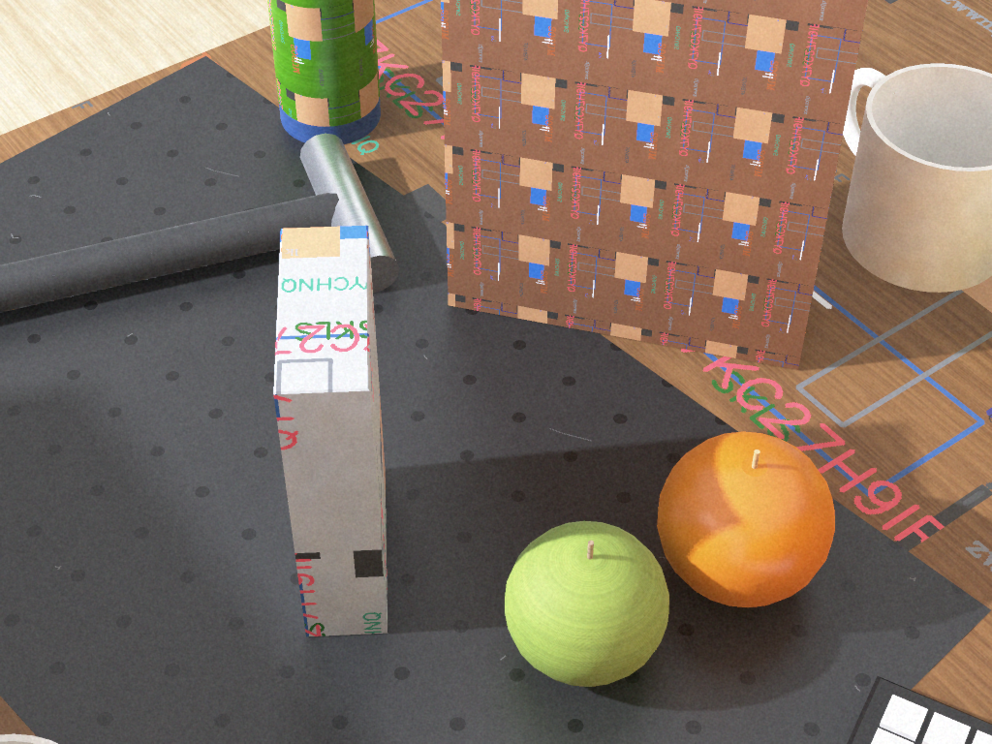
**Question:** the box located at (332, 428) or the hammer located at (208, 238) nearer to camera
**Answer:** The box is the nearer one.

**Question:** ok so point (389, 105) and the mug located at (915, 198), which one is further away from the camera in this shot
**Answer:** The more distant is point (389, 105).

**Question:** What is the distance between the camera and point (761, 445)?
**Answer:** About 78 centimeters.

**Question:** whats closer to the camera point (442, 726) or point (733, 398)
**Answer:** It's point (442, 726).

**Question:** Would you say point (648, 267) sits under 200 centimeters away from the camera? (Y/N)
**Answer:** Y

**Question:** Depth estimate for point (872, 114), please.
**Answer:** The depth is 92 centimeters.

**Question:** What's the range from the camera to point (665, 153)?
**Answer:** The depth is 83 centimeters.

